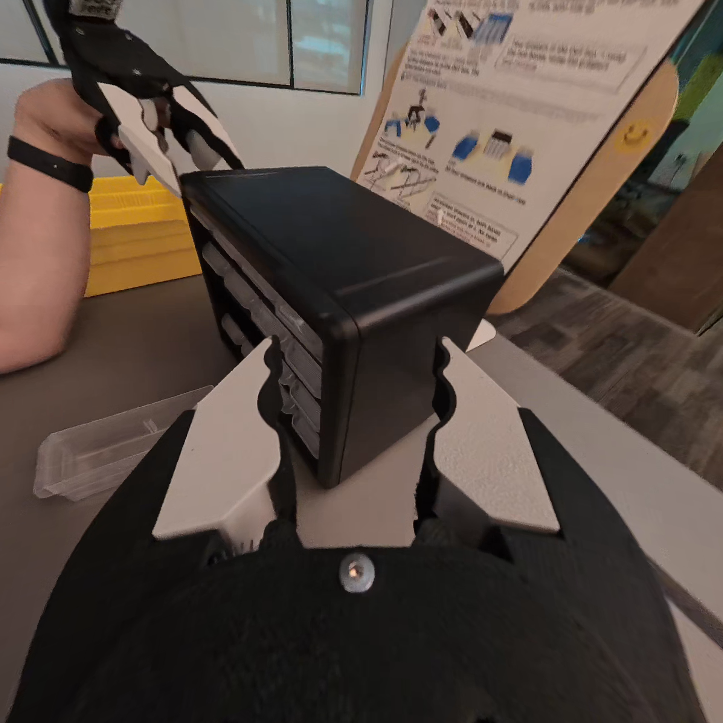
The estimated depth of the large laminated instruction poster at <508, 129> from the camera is 31 centimetres.
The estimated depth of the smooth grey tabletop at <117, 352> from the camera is 40 centimetres.
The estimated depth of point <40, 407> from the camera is 33 centimetres.
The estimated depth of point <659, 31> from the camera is 23 centimetres.
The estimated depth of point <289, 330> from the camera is 23 centimetres.
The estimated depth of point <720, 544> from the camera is 32 centimetres.
